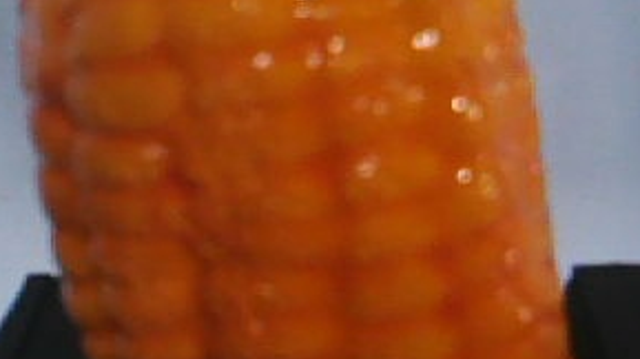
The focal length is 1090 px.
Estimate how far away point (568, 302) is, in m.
0.106
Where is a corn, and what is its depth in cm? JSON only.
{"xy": [284, 120], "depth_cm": 8.0}
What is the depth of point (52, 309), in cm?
10.3
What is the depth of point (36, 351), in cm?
9.7
